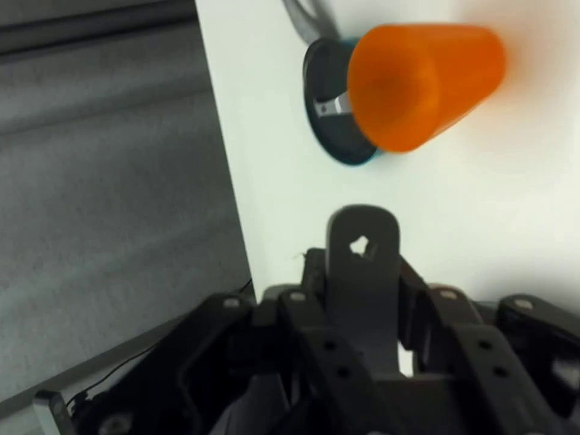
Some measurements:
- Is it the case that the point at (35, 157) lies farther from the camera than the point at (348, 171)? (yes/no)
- yes
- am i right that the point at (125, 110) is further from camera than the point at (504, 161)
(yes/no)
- yes
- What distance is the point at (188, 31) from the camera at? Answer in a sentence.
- Along the camera's viewing axis, the point at (188, 31) is 109.9cm out.
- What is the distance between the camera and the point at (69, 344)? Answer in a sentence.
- The estimated depth of the point at (69, 344) from the camera is 126.3cm.
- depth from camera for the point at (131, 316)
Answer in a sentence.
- From the lens, the point at (131, 316) is about 133.5cm away.
